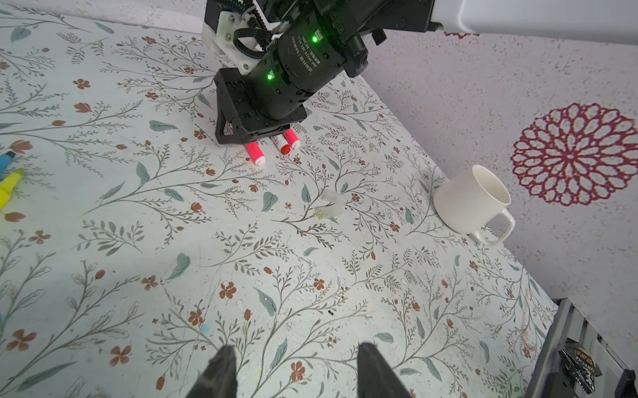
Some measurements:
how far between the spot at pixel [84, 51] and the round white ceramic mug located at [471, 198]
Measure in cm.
60.3 cm
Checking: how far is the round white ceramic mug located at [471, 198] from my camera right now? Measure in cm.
47.2 cm
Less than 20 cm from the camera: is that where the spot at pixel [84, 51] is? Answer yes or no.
no
